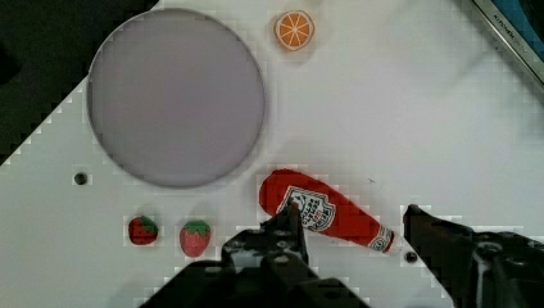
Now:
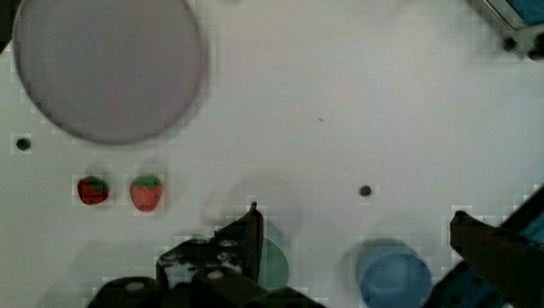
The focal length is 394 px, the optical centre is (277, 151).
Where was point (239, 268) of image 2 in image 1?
on the gripper
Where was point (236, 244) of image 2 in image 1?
on the gripper
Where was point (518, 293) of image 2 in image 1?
on the gripper
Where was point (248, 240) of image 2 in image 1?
on the gripper
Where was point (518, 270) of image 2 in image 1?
on the gripper
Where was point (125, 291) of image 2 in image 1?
on the gripper
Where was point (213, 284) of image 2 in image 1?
on the gripper
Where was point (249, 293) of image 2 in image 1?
on the gripper
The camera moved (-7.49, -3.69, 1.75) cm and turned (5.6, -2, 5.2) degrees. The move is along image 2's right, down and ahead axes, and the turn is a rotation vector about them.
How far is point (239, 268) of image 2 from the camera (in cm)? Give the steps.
Same point in image 1: it moves with the camera, so can't triangulate
Depth by eye ≈ 10.9 cm
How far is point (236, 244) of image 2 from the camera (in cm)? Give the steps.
Same point in image 1: it moves with the camera, so can't triangulate
Depth by eye ≈ 12.3 cm
